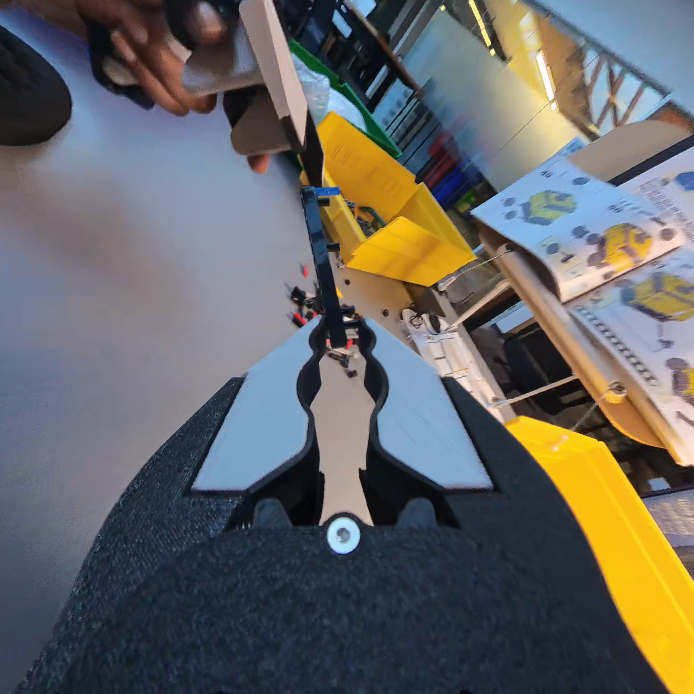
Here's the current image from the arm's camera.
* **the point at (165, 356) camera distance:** 186mm
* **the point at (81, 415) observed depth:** 144mm
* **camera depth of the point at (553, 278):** 332mm
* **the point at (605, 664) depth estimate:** 39mm
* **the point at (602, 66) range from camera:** 3230mm
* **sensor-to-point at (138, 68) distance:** 184mm
